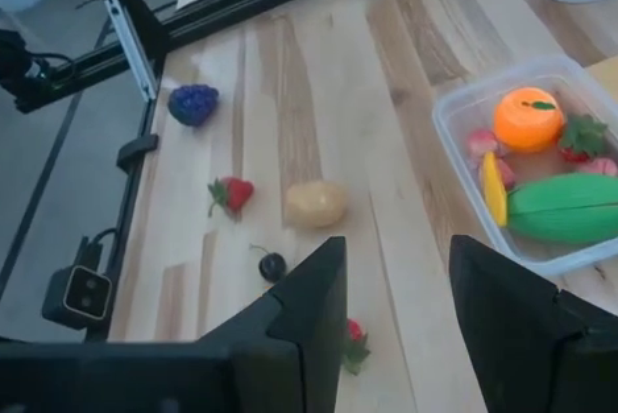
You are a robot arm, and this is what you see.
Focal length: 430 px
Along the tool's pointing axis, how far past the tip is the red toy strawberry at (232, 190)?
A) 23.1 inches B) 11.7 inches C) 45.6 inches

B) 11.7 inches

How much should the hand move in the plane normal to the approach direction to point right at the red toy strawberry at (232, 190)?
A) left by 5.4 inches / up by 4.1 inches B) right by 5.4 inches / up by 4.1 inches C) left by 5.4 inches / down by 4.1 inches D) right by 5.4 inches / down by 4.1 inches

C) left by 5.4 inches / down by 4.1 inches

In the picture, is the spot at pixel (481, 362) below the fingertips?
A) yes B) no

A) yes

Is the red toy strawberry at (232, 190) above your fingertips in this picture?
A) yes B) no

A) yes

